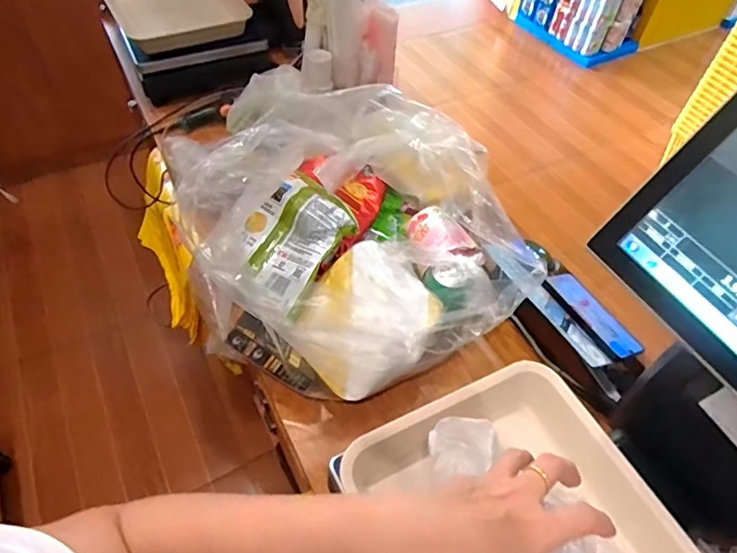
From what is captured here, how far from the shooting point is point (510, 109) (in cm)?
218.2

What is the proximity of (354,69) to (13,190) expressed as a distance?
1.45 metres

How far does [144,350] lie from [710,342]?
147.1 centimetres

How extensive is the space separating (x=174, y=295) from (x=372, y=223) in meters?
0.55

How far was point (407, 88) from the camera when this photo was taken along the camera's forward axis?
2229 mm

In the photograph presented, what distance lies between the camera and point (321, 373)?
0.66 m

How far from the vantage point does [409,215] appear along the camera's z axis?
788 millimetres

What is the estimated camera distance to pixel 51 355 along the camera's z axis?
1420 millimetres

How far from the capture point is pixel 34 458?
1348 millimetres

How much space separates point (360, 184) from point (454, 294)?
9.51 inches

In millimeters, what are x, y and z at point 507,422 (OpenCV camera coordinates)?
(154, 161, 563)

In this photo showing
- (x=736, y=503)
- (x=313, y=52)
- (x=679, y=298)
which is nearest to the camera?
(x=679, y=298)

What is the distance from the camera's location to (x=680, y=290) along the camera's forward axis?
0.37 meters

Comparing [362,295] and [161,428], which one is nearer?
[362,295]

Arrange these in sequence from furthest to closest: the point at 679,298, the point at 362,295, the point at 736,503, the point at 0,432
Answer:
the point at 0,432 → the point at 362,295 → the point at 736,503 → the point at 679,298

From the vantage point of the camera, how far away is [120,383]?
146.3cm

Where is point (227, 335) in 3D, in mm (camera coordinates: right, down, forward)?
(-175, 74, 633)

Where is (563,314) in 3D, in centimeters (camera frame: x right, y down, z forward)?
(27.0, 5.3, 70.3)

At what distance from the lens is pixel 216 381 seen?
1.48 metres

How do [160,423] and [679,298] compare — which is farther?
[160,423]

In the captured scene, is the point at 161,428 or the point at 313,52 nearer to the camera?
the point at 313,52

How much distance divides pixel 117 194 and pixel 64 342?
0.56 metres

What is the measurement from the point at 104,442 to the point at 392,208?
1123 mm
